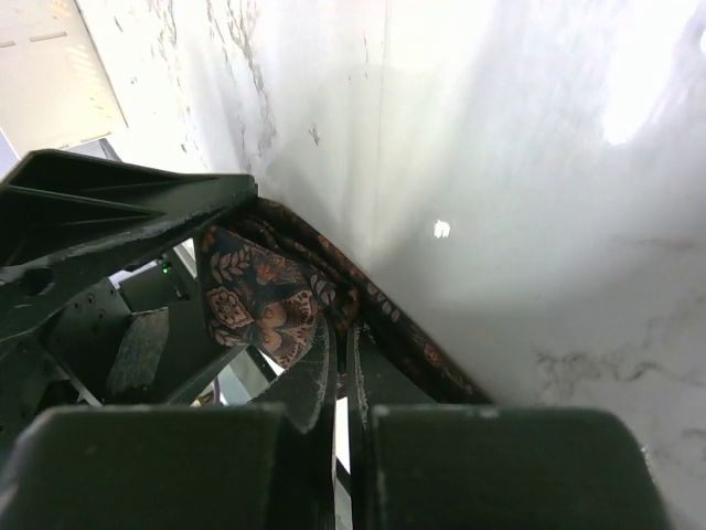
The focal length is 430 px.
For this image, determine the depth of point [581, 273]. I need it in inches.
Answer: 2.9 in
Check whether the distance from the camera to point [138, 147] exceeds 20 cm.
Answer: Yep
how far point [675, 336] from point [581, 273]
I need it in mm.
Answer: 16 mm
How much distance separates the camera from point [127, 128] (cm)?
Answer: 39.4 cm
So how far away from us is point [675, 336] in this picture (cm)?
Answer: 6.5 cm
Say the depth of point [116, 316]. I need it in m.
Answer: 0.201 m
